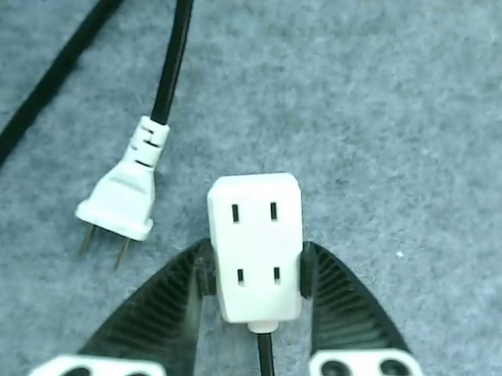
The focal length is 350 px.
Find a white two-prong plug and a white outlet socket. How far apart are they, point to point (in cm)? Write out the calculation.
White two-prong plug: pixel (118, 200), depth ≈ 11.3 cm
White outlet socket: pixel (256, 222), depth ≈ 11.0 cm
Gap across the image ≈ 4.4 cm
Depth gap = 11.3 - 11.0 = 0.3 cm
Distance = √(gap across the image² + depth gap²) = √(4.4² + 0.3²) = 4.4 cm
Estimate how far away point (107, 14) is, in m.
0.112
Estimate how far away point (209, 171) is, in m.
0.125
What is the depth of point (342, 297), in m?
0.095
